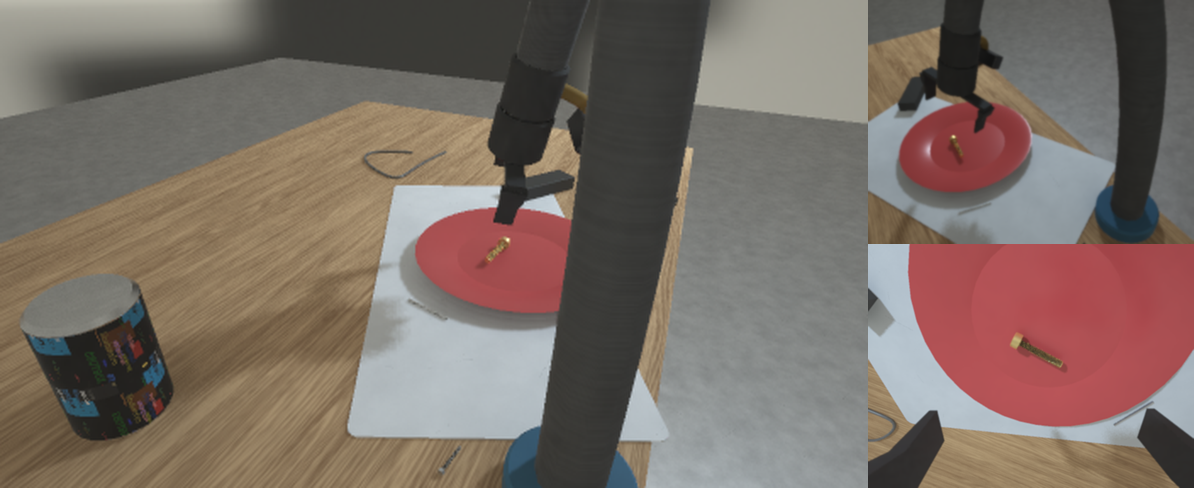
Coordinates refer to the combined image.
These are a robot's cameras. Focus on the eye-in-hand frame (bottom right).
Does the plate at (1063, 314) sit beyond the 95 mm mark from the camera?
yes
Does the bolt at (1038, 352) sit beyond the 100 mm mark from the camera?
yes
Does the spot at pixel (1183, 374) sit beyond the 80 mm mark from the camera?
yes
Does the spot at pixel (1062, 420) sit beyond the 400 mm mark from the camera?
no
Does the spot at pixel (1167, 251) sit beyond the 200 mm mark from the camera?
no
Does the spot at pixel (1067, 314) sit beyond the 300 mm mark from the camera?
no
